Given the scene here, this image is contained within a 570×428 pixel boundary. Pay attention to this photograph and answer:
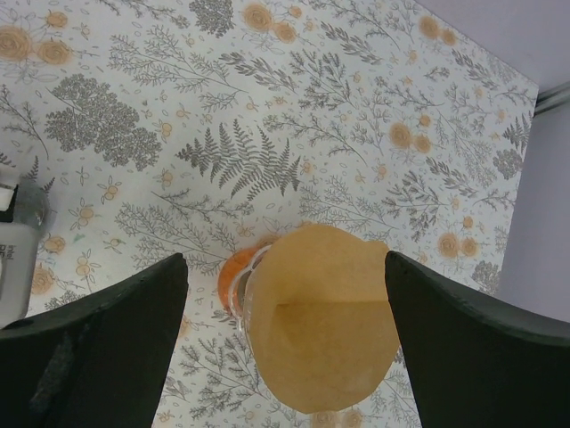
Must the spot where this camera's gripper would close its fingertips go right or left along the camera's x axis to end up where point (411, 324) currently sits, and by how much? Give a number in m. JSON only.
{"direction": "right", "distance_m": 0.044}

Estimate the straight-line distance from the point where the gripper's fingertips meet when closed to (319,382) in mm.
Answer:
112

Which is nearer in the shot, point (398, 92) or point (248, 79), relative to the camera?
point (248, 79)

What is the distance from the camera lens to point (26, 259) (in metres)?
0.137

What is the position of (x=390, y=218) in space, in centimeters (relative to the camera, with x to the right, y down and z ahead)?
(14.7, 0.2, 50.1)

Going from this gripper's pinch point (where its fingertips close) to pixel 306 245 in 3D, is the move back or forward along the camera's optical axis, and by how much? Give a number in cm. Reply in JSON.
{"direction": "forward", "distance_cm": 6.8}

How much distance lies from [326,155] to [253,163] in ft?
0.341

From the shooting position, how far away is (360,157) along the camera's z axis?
1.628 feet

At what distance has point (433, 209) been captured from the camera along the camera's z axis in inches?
20.80

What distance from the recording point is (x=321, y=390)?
0.213m

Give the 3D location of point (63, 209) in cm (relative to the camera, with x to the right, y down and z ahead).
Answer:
(-24.1, -0.9, 37.0)

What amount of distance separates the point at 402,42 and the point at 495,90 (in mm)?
197

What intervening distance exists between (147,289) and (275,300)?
0.143 meters

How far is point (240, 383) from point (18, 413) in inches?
15.15

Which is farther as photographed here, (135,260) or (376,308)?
(135,260)

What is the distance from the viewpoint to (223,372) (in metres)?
0.404

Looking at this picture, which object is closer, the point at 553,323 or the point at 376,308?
the point at 553,323

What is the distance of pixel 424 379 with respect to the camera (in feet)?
0.355

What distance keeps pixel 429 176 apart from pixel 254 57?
0.310 meters

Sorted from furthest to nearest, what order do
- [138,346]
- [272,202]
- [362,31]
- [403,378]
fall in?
[362,31]
[403,378]
[272,202]
[138,346]

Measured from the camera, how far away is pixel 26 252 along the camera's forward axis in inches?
5.39

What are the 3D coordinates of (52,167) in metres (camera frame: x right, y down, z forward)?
(-0.253, -0.054, 0.371)

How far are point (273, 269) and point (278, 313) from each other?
84mm

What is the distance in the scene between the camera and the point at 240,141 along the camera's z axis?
1.450 ft

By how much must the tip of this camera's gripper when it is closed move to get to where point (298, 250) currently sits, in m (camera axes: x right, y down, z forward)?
(0.008, 0.000, 0.065)

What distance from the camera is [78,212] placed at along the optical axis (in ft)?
1.229

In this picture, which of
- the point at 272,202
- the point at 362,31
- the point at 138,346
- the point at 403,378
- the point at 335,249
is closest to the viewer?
the point at 138,346
